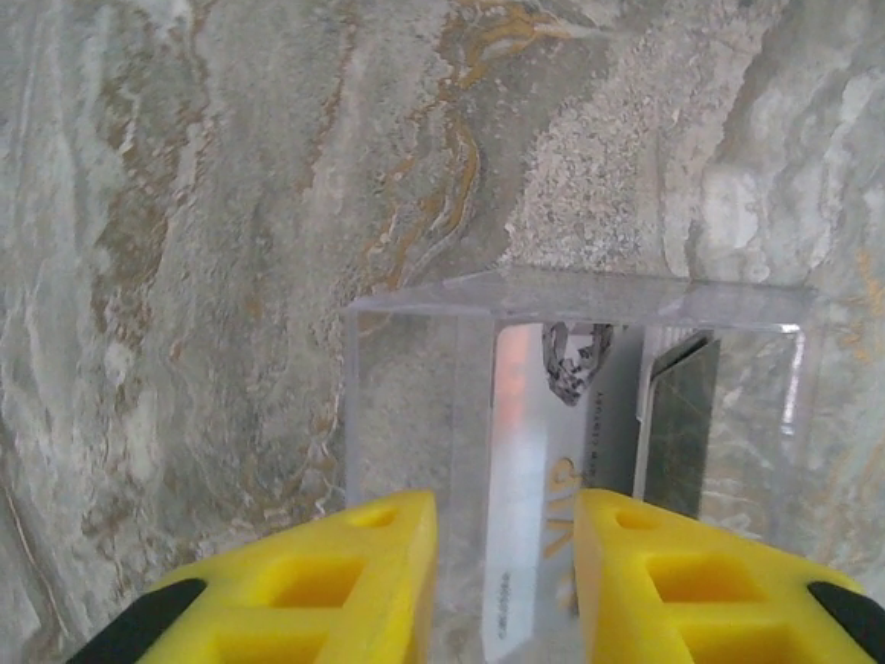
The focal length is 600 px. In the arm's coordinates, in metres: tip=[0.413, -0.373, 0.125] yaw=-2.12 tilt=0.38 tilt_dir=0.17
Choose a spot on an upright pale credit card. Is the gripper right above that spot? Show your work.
Upright pale credit card: at (534, 466)
Going straight down, the gripper lands at: (563, 404)
Error right in the picture ≈ -0.006 m
Error up in the picture ≈ -0.014 m
Picture right, in the arm's axes = (cos(yaw), sin(yaw)) = (cos(-2.12), sin(-2.12)) = (-0.522, -0.853)
Picture up, in the arm's axes = (-sin(yaw), cos(yaw)) = (0.853, -0.522)
Move = error right * picture right + error up * picture up = -0.006 * (-0.522, -0.853) + (-0.014) * (0.853, -0.522) = (-0.009, 0.012) m
Target = tip + move = (0.413, -0.373) + (-0.009, 0.012) = (0.404, -0.361) m
Distance to move = sqrt((-0.009)^2 + 0.012^2) = 0.015 m
Lined up (within 0.02 m)? 0.015 < 0.02, so yes
